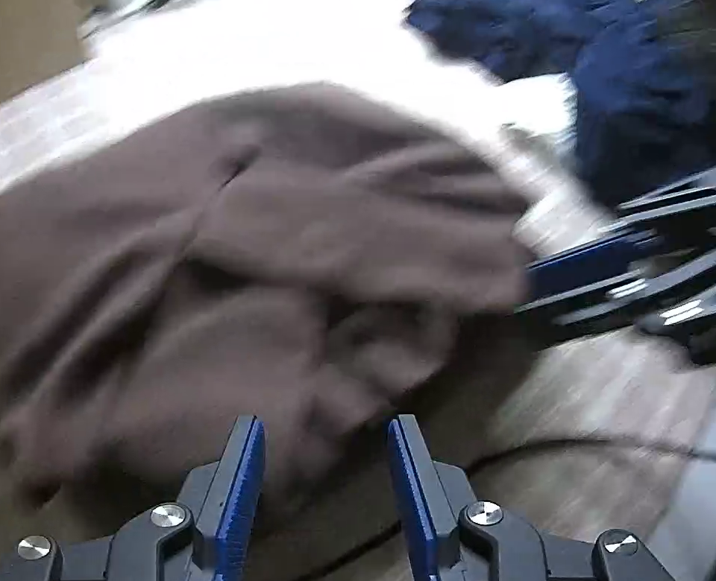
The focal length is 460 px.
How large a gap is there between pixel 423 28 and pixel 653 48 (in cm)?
24.1

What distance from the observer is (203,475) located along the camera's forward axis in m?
0.09

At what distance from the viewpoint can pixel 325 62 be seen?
0.39 m

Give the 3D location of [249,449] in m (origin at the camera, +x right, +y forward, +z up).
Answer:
(-0.024, 0.097, -0.036)

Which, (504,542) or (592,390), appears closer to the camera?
(504,542)

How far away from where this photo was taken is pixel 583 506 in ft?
0.62

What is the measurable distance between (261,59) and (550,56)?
26.7 cm

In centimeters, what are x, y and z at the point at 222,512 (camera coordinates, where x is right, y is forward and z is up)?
(-2.4, 7.4, -4.0)

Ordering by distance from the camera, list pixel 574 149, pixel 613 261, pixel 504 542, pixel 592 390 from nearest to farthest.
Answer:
1. pixel 504 542
2. pixel 613 261
3. pixel 592 390
4. pixel 574 149

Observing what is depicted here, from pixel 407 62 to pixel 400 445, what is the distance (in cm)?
39.7

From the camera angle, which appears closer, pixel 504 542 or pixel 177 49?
pixel 504 542

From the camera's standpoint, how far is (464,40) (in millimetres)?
395

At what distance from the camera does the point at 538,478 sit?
194mm

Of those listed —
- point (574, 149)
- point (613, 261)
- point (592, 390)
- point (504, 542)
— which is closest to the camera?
point (504, 542)

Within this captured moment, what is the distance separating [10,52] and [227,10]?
248 millimetres

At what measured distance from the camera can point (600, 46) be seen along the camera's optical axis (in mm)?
313

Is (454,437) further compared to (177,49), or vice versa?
(177,49)

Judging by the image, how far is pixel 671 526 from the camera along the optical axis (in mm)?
184

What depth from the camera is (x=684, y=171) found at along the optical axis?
25.6 cm

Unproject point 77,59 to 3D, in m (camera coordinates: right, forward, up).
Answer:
(-0.276, 0.355, 0.236)

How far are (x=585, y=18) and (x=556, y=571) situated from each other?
448 millimetres

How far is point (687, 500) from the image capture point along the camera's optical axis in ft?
0.64

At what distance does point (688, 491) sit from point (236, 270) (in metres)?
0.27
